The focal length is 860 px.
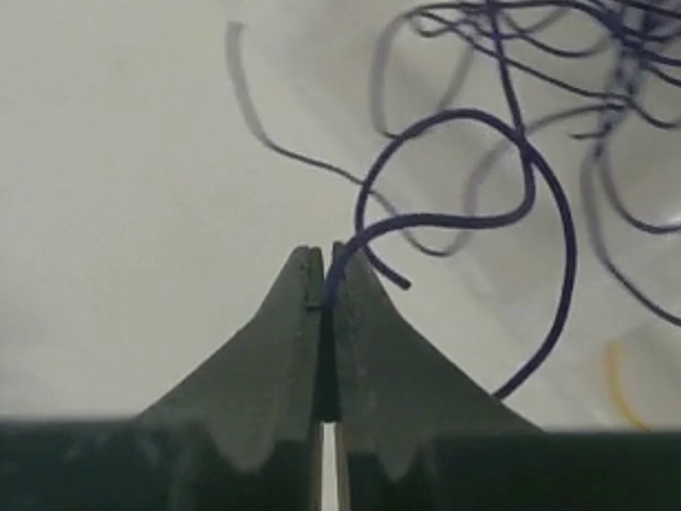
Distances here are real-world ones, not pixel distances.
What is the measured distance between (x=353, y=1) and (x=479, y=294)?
0.406 ft

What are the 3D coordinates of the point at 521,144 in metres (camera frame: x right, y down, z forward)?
(0.062, -0.039, 0.295)

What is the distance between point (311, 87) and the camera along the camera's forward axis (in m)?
0.298

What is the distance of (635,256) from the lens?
22.1 centimetres

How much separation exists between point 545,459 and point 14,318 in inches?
22.14

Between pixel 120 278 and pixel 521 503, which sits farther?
pixel 120 278

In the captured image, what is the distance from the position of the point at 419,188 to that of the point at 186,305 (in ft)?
0.562

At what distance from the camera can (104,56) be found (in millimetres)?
406

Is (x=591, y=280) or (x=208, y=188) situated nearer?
(x=591, y=280)

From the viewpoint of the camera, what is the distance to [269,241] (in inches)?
15.51

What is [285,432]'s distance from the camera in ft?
0.246

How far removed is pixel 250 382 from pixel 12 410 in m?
0.565

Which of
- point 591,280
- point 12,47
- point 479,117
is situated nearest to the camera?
point 591,280

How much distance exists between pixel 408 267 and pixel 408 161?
0.052 m

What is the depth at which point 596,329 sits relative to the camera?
253 mm

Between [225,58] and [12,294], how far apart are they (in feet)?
0.861

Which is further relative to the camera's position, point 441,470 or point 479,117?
point 479,117

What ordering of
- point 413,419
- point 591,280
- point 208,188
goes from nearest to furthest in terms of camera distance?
point 413,419 → point 591,280 → point 208,188

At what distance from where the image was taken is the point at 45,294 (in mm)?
521

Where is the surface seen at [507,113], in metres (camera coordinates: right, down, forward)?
(0.057, -0.049, 0.292)

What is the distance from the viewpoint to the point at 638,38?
0.252 metres

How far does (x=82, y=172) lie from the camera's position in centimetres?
45.2

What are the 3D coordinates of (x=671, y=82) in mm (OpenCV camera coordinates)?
(98, -51, 251)
